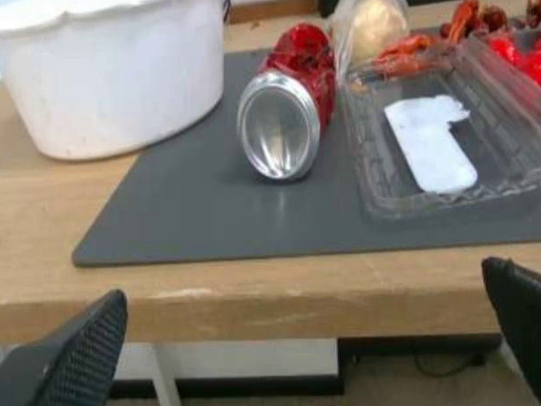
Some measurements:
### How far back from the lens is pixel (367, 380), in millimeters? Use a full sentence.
Pixel (367, 380) sits 1141 millimeters from the camera.

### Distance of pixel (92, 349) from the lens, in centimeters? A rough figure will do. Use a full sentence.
From where the picture was taken, pixel (92, 349) is about 10 centimeters away.

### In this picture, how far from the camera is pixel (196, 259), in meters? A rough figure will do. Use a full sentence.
The estimated depth of pixel (196, 259) from the camera is 0.24 meters.

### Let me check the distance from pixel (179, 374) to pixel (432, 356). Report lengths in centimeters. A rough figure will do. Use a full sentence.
Measured in 3D, the distance from pixel (179, 374) to pixel (432, 356) is 70 centimeters.

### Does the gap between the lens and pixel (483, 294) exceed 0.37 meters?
no

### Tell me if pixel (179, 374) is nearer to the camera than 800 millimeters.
no

